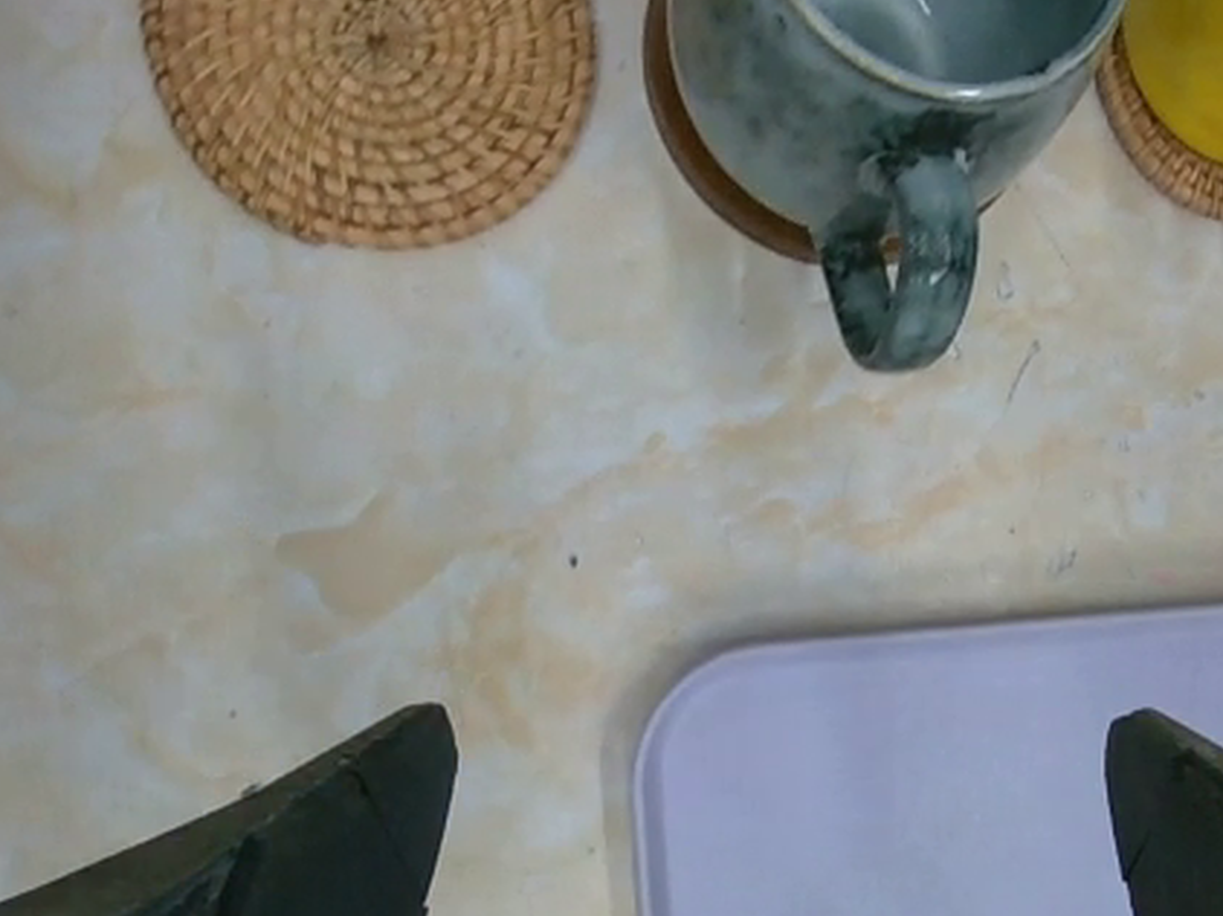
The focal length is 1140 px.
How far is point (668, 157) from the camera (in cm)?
29.7
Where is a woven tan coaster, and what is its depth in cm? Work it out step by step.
Position in the image: (369, 62)
Opposite edges: (155, 72), (592, 72)
Size in pixels = 592 - 155 = 437 px
Physical size ≈ 10.4 cm
Depth = focal length · physical size / size in pixels = 1140 · 10.4 / 437 = 27.1 cm
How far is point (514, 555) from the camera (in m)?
0.290
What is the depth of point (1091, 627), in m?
0.320
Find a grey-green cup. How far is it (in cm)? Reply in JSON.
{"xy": [879, 140], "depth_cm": 22.6}
